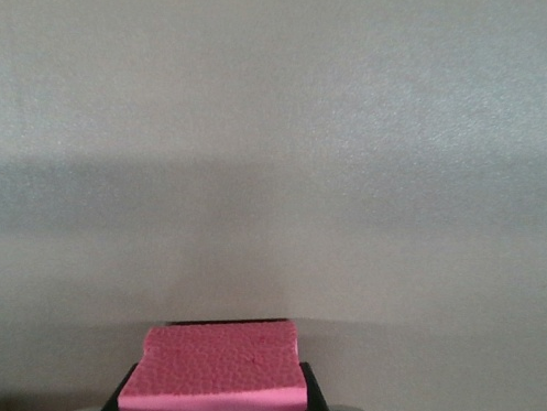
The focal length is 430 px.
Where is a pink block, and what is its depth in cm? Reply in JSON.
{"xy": [214, 400], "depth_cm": 12.0}
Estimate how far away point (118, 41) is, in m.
0.167
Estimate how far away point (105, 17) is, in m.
0.166
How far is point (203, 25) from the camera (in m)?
0.165
